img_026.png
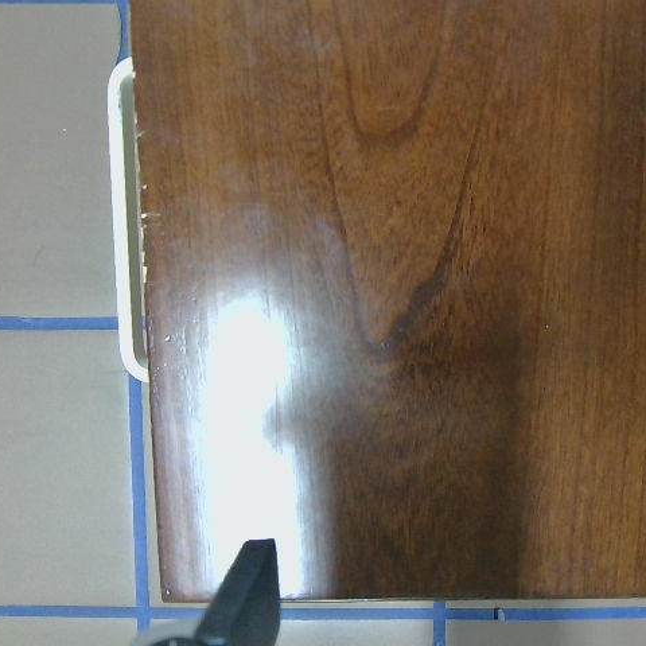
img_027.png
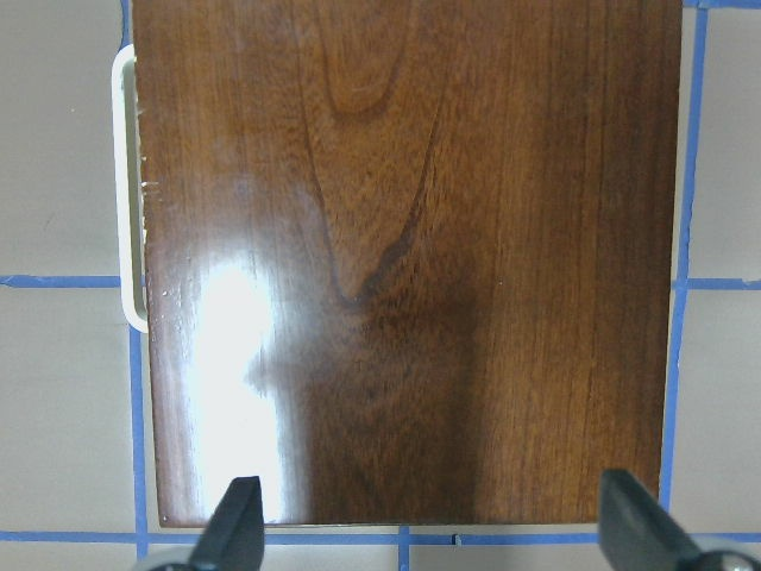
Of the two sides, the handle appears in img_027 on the left.
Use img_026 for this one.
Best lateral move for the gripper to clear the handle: right.
